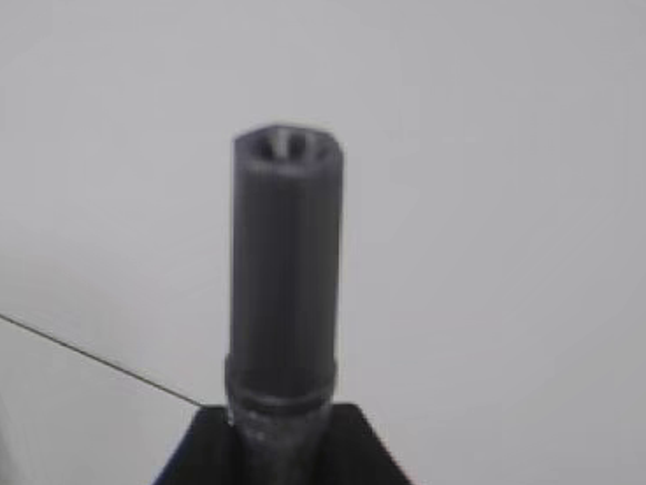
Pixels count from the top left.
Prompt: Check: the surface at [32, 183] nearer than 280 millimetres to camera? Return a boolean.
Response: false

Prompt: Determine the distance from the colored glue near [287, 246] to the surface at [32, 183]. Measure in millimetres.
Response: That's roughly 399 millimetres.

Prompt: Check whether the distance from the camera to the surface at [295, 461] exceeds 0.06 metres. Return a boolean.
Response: true

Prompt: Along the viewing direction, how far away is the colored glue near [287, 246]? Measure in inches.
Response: Roughly 3.6 inches.

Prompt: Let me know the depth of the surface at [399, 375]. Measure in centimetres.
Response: Roughly 36.7 centimetres.

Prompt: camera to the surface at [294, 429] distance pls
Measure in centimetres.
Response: 10.4 centimetres or so.

